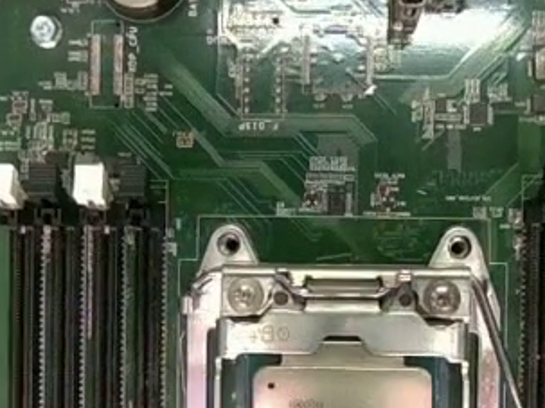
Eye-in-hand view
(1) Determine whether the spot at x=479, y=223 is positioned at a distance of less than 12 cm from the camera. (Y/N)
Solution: N
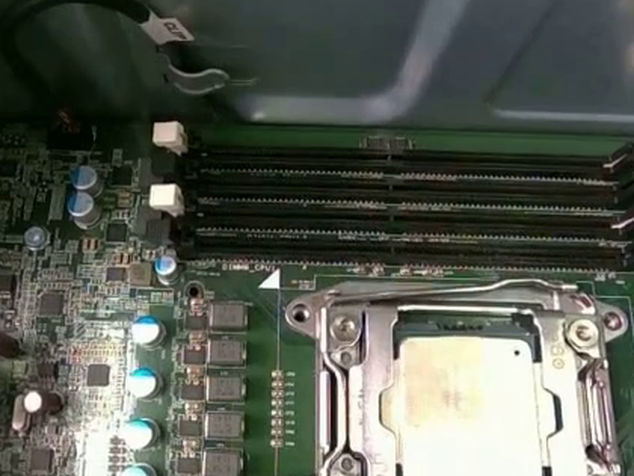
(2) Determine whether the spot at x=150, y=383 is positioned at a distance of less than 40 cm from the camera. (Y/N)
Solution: Y
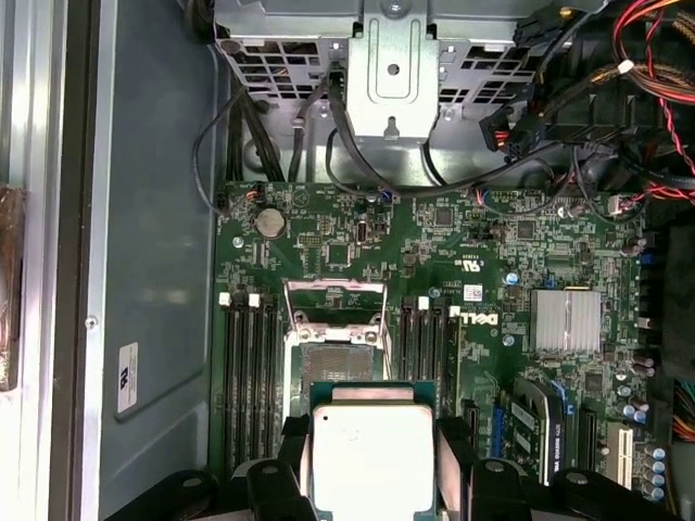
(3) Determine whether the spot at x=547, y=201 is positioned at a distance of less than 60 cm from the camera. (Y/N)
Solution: Y
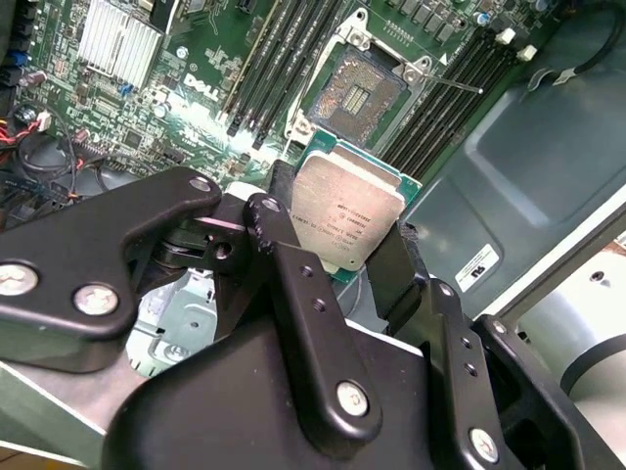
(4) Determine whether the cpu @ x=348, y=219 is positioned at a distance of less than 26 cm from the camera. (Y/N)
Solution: Y
